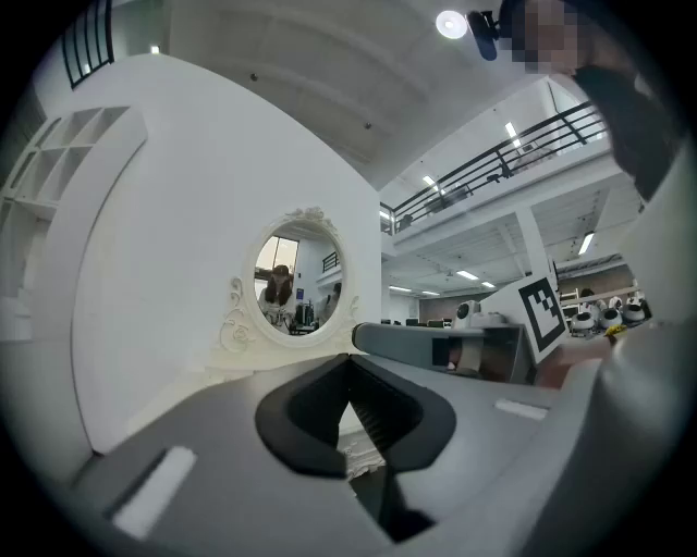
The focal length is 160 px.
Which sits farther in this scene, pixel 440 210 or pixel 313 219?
pixel 440 210

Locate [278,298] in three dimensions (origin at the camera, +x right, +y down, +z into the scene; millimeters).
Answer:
(-328, 100, 737)

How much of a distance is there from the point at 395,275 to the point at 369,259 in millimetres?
4068

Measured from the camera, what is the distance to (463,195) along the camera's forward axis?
259.3 centimetres

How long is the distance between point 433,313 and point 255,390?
19.250ft

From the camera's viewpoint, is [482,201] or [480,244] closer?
[482,201]

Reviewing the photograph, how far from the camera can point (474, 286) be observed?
15.836ft

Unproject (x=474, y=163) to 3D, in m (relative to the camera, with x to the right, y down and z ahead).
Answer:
(2.393, -2.164, 2.273)

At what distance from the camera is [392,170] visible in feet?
12.754

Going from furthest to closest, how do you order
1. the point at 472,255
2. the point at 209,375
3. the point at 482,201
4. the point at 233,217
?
the point at 472,255 → the point at 482,201 → the point at 233,217 → the point at 209,375

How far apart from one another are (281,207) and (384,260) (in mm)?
3390

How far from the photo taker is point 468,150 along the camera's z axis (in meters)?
2.829

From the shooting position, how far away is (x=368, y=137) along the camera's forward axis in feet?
12.279

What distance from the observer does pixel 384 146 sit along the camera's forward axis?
3.941m

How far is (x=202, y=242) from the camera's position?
0.583 metres

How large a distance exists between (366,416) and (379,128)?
17.843ft

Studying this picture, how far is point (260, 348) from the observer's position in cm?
61.4

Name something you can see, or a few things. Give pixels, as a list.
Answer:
- mirror (295,284)
